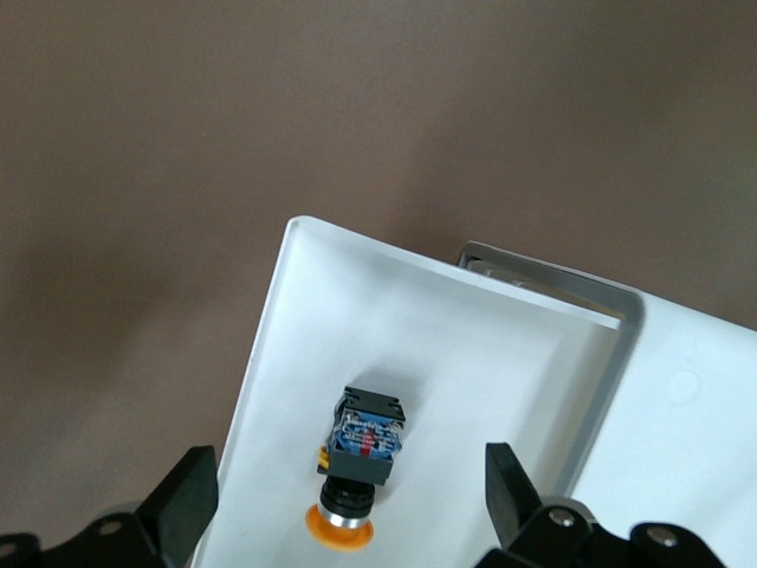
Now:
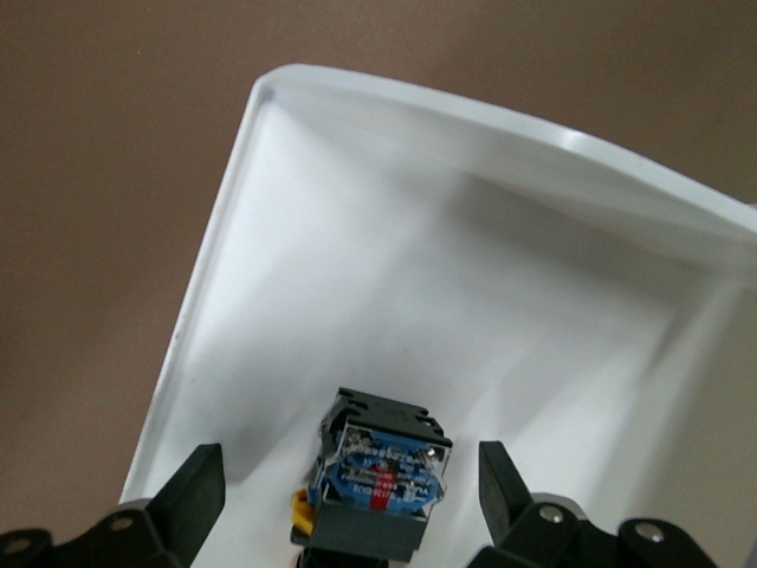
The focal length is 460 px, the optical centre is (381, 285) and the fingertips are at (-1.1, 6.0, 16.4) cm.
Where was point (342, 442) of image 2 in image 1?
[342, 418]
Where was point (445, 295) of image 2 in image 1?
[409, 331]
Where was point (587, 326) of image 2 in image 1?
[502, 347]
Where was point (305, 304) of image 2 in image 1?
[325, 338]
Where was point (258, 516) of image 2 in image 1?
[301, 459]
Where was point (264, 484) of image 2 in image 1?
[304, 440]
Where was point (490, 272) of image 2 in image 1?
[436, 316]
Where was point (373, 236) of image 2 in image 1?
[363, 297]
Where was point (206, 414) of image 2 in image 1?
[269, 402]
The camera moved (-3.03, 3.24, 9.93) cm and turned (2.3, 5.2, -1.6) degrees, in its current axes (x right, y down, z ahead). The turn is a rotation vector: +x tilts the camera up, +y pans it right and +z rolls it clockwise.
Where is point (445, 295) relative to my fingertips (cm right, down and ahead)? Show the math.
In image 1: (409, 331)
Lens distortion: small
Without the rotation = (409, 331) rotated by (-2.3, -5.2, 1.6) degrees = (366, 350)
Disparity in x = 366 - 445 = -79 px
Pixels from centre = 366 - 381 = -15 px
Depth = (focal length * move right - pixels from centre * move ahead) / disparity = (460 * (-3.03) - (-15) * 9.93) / (-79) = (-1393.8 - (-148.95)) / (-79) = -1244.85 / (-79) = 15.8 cm
Right of the camera = (x - centre x) * depth / focal length = (445 - 381) * 15.8 / 460 = 2.2 cm
Down from the camera = (y - centre y) * depth / focal length = (295 - 285) * 15.8 / 460 = 0.3 cm
Offset = (right, down, depth) - fingertips = (2.2, 0.3, 15.8) - (-1.1, 6.0, 16.4) = (3.3, -5.7, -0.6) cm
Between the fingers? no
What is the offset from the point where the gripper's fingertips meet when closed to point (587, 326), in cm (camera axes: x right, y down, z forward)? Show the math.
In image 1: (502, 347)
Lens distortion: small
Without the rotation = (502, 347) rotated by (-2.3, -5.2, 1.6) degrees = (457, 367)
Disparity in x = 457 - 587 = -130 px
Pixels from centre = 457 - 381 = 76 px
Depth = (focal length * move right - pixels from centre * move ahead) / disparity = (460 * (-3.03) - 76 * 9.93) / (-130) = (-1393.8 - 754.68) / (-130) = -2148.48 / (-130) = 16.5 cm
Right of the camera = (x - centre x) * depth / focal length = (587 - 381) * 16.5 / 460 = 7.4 cm
Down from the camera = (y - centre y) * depth / focal length = (326 - 285) * 16.5 / 460 = 1.5 cm
Offset = (right, down, depth) - fingertips = (7.4, 1.5, 16.5) - (-1.1, 6.0, 16.4) = (8.5, -4.5, 0.1) cm
Between the fingers? no
